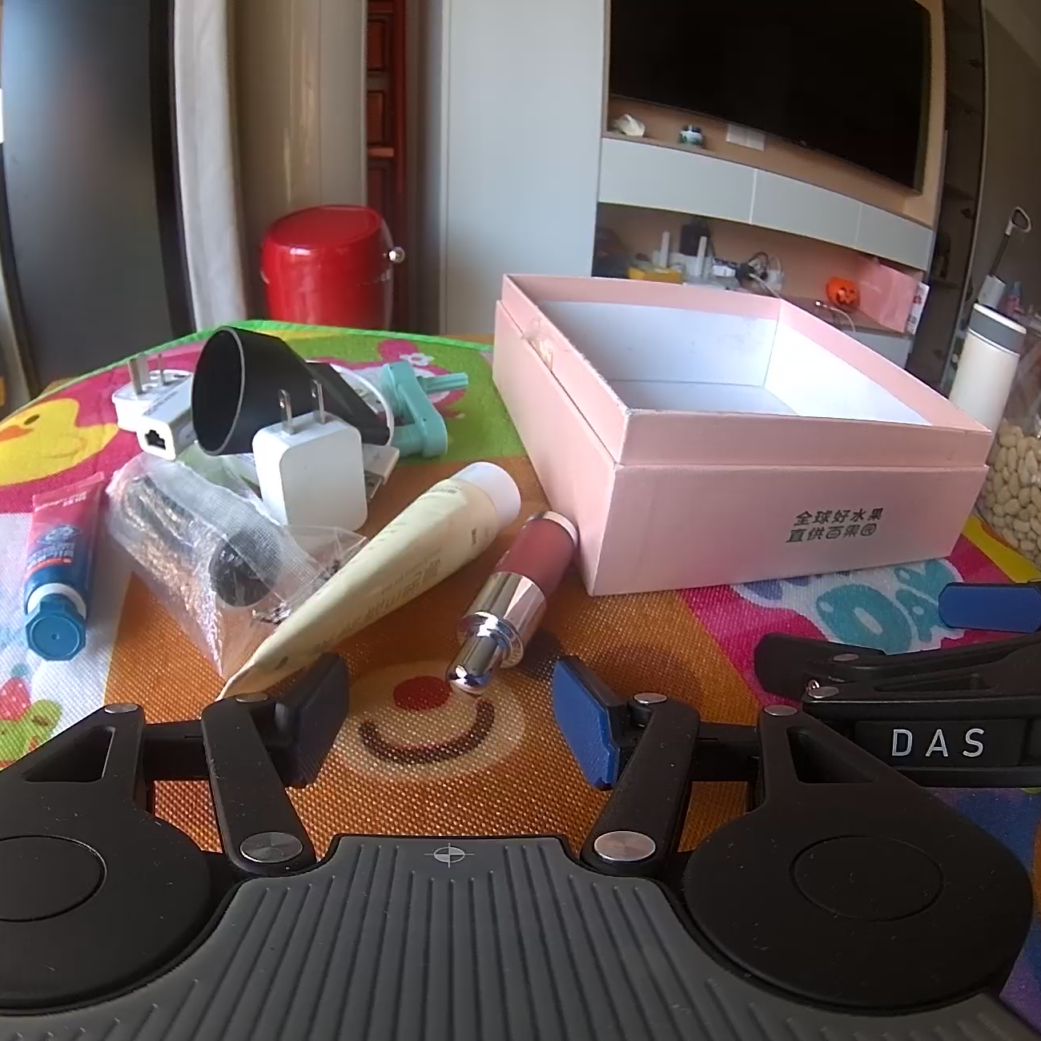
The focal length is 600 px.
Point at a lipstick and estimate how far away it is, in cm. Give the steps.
Position in the image: (509, 605)
Edges: (482, 588), (541, 619)
Size in pixels = √((541 - 482)² + (619 - 588)²) = 67 px
Real size ≈ 2.0 cm
Distance from the camera = focal length · real size / size in pixels = 600 · 2.0 / 67 = 17.9 cm
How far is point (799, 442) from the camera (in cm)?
17.3
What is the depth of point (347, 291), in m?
1.043
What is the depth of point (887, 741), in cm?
10.8
